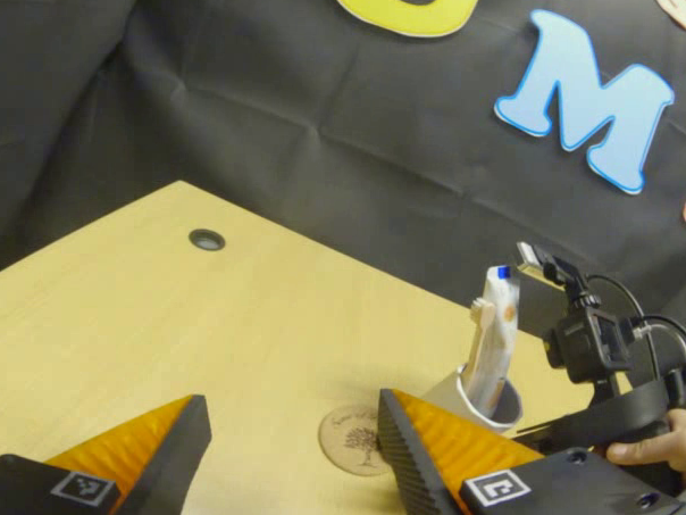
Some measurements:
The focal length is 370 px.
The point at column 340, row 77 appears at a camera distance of 711 millimetres.
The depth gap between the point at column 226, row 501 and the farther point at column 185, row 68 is 499 millimetres.
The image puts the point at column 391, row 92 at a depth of 709 millimetres.
